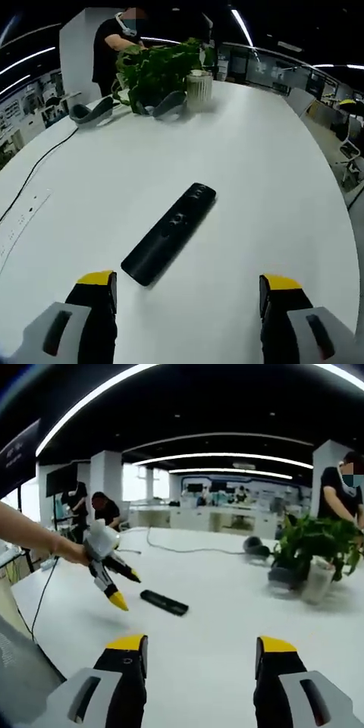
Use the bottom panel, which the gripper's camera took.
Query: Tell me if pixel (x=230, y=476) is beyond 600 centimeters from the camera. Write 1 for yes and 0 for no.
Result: 0
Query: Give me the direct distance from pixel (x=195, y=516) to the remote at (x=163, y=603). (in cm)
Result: around 254 centimeters
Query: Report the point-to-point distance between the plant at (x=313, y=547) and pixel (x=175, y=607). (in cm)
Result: around 44 centimeters
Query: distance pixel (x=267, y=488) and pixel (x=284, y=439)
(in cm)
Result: around 247 centimeters
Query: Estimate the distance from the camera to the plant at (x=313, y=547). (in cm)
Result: around 36 centimeters
